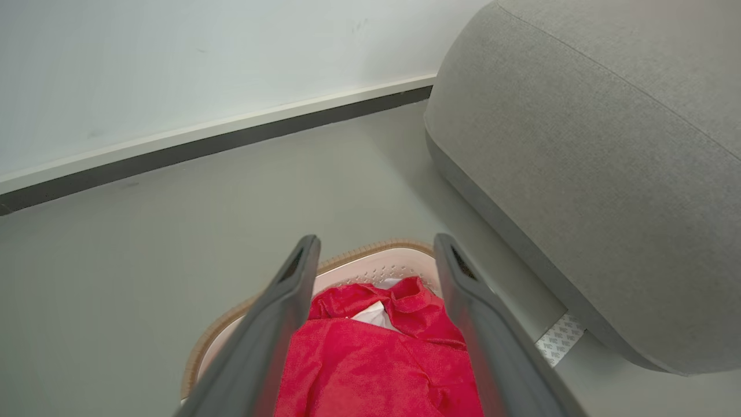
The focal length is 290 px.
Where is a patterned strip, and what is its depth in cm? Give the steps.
Pixel: (559, 339)
Opposite edges: (550, 328), (570, 348)
Apparent span = sqrt((570 - 550)^2 + (348 - 328)^2) = 28 px
Actual span ≈ 3.9 cm
Depth = focal length * actual span / apparent span = 290 * 3.9 / 28 = 40.4 cm
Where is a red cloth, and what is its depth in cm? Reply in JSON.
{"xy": [377, 365], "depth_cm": 28.0}
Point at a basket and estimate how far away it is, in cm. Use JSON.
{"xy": [363, 270], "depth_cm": 32.9}
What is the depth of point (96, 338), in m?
0.348
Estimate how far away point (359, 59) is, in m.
0.595
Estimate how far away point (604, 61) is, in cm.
29.8
